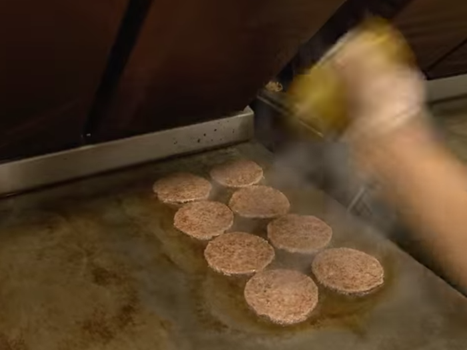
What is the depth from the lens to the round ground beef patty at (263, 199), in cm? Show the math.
Opposite edges: (228, 203), (289, 203)
Actual size across the view ≈ 14.9 cm
Size in the image = 289 - 228 = 61 px
Focal length ≈ 660 px
Distance = focal length · actual size / size in the image = 660 · 14.9 / 61 = 161.2 cm
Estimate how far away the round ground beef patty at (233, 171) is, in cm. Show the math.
Opposite edges: (212, 179), (262, 168)
Actual size across the view ≈ 13.5 cm
Size in the image = √((262 - 212)² + (179 - 168)²) = 51 px
Distance = focal length · actual size / size in the image = 660 · 13.5 / 51 = 174.7 cm
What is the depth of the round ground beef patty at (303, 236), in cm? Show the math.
Opposite edges: (267, 230), (331, 237)
Actual size across the view ≈ 14.7 cm
Size in the image = √((331 - 267)² + (237 - 230)²) = 64 px
Distance = focal length · actual size / size in the image = 660 · 14.7 / 64 = 151.6 cm
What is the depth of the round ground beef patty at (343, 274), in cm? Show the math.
Opposite edges: (311, 268), (384, 271)
Actual size across the view ≈ 15.2 cm
Size in the image = √((384 - 311)² + (271 - 268)²) = 73 px
Distance = focal length · actual size / size in the image = 660 · 15.2 / 73 = 137.4 cm
